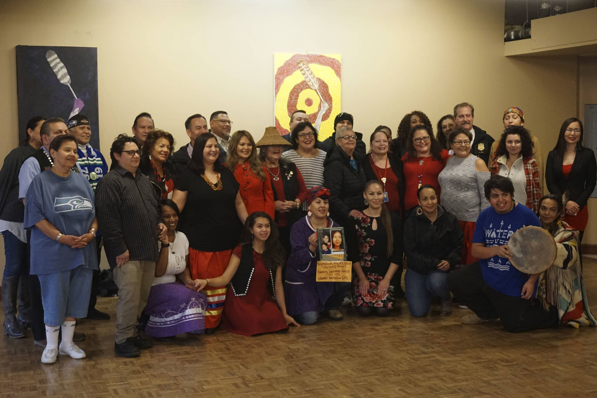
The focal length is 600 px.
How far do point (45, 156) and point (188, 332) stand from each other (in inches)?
63.9

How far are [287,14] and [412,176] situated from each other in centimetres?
259

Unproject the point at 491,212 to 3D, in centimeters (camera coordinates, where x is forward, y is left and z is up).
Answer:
(454, -147, -11)

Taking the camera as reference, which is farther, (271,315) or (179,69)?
(179,69)

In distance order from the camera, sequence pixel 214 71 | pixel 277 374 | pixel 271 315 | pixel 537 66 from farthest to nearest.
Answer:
pixel 537 66 → pixel 214 71 → pixel 271 315 → pixel 277 374

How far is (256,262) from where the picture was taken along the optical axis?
4605 millimetres

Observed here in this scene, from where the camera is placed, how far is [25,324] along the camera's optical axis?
4594 mm

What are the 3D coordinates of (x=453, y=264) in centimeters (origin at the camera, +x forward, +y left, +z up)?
(498, -130, -54)

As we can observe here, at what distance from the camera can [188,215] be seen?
4.54 m

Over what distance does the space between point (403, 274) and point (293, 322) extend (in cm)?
275

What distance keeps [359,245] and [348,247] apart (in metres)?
0.11

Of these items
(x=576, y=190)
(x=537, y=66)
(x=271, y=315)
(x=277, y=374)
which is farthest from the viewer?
(x=537, y=66)

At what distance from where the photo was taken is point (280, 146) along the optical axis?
502cm

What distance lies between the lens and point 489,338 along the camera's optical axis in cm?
433

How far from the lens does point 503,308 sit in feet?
14.7

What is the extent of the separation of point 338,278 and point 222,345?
1.04 metres

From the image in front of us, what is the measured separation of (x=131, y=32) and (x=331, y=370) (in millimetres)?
4245

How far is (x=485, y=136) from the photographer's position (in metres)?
5.93

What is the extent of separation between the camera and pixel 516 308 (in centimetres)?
443

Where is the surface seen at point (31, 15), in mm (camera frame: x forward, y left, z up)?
(5906, 2645, 1819)

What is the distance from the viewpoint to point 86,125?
15.1ft

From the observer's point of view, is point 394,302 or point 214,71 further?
point 214,71

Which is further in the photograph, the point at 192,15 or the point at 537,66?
the point at 537,66
